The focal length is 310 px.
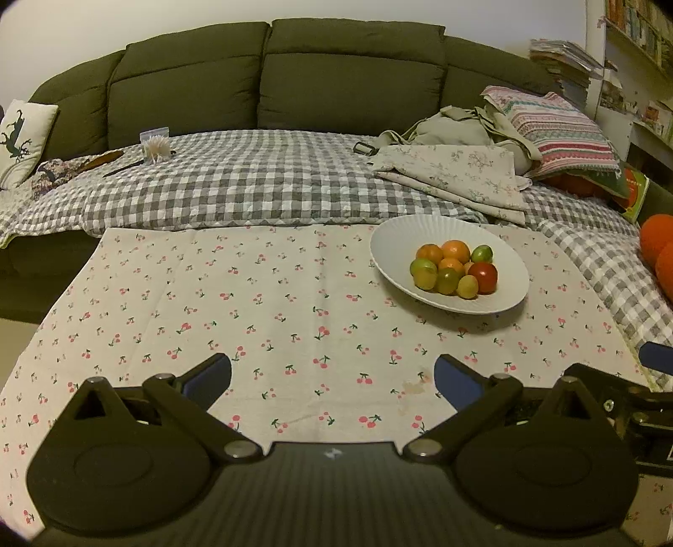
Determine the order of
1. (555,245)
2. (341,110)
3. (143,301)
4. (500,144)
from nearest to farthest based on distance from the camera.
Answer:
(143,301), (555,245), (500,144), (341,110)

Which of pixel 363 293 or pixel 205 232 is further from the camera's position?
pixel 205 232

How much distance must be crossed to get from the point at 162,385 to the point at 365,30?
110.4 cm

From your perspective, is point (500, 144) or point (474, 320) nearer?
point (474, 320)

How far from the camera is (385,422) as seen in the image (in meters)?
0.238

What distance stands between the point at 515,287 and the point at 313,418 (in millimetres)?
276

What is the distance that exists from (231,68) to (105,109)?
1.689 ft

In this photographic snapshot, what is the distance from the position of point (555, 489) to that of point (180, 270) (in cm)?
43.5

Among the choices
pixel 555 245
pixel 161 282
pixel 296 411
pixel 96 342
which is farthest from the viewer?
pixel 555 245

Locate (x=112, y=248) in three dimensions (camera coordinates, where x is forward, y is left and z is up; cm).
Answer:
(42.7, 36.6, 5.7)

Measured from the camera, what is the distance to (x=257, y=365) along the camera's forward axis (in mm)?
281

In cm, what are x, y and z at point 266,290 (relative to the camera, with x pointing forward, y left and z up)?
(36.6, 7.8, -0.9)

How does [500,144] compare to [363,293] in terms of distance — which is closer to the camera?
[363,293]

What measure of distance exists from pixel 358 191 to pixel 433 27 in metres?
0.849

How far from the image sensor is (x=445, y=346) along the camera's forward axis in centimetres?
30.6

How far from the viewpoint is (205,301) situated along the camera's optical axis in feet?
1.147

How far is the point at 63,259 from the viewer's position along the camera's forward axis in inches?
18.21

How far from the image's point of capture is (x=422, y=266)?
1.162 ft

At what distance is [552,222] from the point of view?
0.471m

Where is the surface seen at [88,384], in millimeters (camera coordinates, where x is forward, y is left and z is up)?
(72, 75, -31)

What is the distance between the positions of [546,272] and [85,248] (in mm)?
795

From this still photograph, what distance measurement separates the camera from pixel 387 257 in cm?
38.2

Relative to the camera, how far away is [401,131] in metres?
0.852
